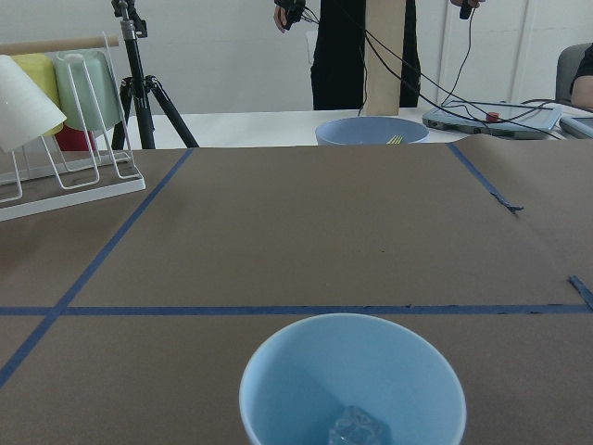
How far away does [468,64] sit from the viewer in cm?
239.8

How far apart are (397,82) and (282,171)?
74.9cm

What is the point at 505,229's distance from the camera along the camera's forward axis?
0.42 meters

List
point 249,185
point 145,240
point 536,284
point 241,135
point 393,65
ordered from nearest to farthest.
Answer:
point 536,284
point 145,240
point 249,185
point 241,135
point 393,65

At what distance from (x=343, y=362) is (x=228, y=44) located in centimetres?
241.3

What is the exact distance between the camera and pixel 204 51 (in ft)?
7.70

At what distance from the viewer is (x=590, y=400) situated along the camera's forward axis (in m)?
0.24

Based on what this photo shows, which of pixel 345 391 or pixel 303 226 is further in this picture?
pixel 303 226

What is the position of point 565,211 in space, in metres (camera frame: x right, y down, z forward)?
(0.278, -0.014, 0.445)

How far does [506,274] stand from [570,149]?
0.37m

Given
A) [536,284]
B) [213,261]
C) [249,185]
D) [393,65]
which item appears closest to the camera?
[536,284]

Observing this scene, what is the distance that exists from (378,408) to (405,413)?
0.047 ft

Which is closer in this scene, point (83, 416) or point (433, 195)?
point (83, 416)

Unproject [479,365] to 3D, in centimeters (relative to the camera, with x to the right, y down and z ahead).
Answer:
(11.3, 8.7, 26.7)

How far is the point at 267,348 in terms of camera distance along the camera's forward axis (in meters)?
0.17

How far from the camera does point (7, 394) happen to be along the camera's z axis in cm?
26.0

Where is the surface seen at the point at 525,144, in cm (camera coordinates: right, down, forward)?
(34.0, -12.0, 63.9)

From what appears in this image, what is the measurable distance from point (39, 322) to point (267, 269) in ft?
0.58

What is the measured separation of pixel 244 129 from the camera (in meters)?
1.16

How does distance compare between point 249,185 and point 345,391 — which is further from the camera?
point 249,185

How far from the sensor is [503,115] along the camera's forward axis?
3.518ft

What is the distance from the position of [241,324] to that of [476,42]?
99.03 inches

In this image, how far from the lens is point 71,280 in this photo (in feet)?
1.20
